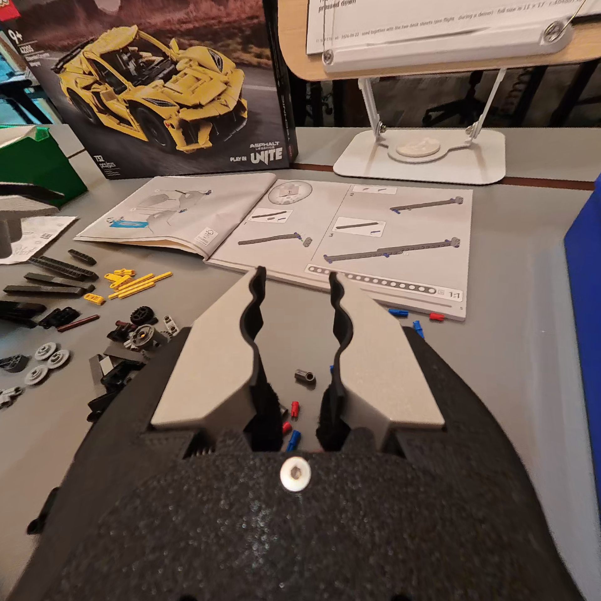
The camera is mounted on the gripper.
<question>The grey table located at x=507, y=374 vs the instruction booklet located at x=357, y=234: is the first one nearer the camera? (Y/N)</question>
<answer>Y</answer>
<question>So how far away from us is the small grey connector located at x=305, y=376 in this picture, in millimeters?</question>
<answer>188mm</answer>
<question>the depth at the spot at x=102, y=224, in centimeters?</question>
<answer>40cm</answer>
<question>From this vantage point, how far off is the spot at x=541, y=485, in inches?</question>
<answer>5in</answer>
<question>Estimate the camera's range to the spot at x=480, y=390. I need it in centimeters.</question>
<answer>17cm</answer>
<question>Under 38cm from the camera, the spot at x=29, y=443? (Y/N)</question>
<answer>Y</answer>
